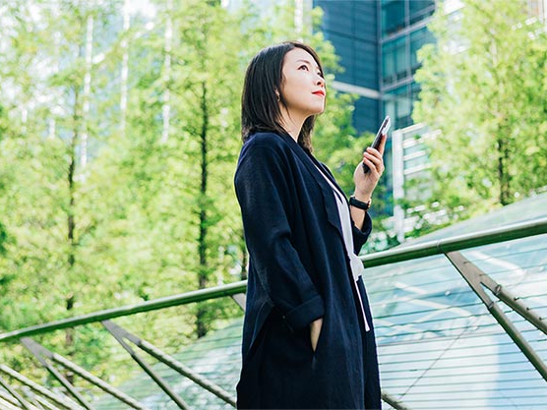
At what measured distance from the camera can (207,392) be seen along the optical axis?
185 inches

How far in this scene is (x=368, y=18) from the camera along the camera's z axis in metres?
30.0

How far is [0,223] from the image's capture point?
13005mm

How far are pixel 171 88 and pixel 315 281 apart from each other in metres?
12.2

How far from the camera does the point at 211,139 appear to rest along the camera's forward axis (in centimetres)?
1407

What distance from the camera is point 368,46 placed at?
98.9ft

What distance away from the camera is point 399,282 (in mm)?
5030

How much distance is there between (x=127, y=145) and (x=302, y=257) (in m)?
12.7

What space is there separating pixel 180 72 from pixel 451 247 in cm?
1185

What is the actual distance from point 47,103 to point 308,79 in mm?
12999

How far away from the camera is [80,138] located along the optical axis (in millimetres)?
15151

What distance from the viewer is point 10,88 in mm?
14435

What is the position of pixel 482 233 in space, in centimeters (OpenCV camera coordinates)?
(53, 7, 247)

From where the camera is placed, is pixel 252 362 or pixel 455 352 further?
pixel 455 352

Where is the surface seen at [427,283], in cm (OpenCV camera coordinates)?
(74, 38, 471)

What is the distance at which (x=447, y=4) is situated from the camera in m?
25.5

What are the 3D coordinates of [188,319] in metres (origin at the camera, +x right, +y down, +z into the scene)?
(-1.14, 1.53, 13.26)

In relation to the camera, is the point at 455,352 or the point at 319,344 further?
the point at 455,352

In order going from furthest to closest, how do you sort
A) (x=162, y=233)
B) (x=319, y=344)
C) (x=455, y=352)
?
(x=162, y=233)
(x=455, y=352)
(x=319, y=344)

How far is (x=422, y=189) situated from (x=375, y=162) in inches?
483

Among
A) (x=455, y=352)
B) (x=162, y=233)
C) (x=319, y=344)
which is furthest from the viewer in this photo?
(x=162, y=233)

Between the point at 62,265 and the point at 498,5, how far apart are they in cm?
725
